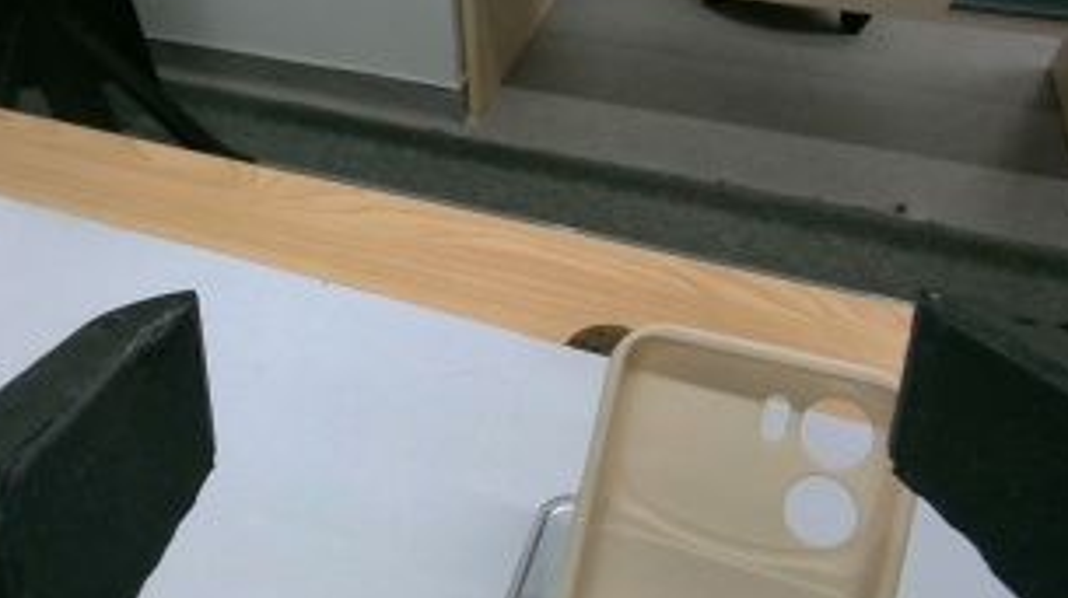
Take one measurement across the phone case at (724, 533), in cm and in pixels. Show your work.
True size ~ 8.2 cm
Edge pixels: (576, 500), (897, 572)
Size in pixels = sqrt((897 - 576)**2 + (572 - 500)**2) = 329 px
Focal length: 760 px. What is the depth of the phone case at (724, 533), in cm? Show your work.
Distance = focal length * true size / size in pixels = 760 * 8.2 / 329 = 18.9 cm
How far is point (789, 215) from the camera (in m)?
1.38
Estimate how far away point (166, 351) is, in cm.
8.2
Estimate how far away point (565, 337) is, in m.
0.39
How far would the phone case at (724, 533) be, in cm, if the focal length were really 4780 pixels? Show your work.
Distance = focal length * true size / size in pixels = 4780 * 8.2 / 329 = 119.1 cm
